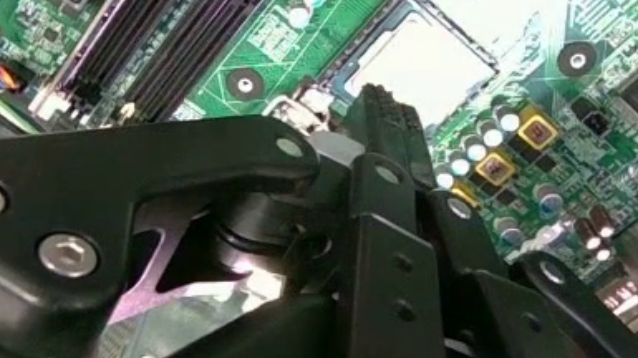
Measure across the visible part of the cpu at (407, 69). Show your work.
Real size ≈ 3.4 cm
Edge pixels: (376, 42), (455, 110)
Size in the image = √((455 − 376)² + (110 − 42)²) = 104 px
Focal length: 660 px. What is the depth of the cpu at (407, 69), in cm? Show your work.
Depth = focal length × real size ÷ size in the image = 660 × 3.4 ÷ 104 = 21.6 cm
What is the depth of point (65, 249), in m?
0.072
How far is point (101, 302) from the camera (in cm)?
7.0
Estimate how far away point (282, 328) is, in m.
0.080
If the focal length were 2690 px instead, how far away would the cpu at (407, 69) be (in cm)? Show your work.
Depth = focal length × real size ÷ size in the image = 2690 × 3.4 ÷ 104 = 87.9 cm
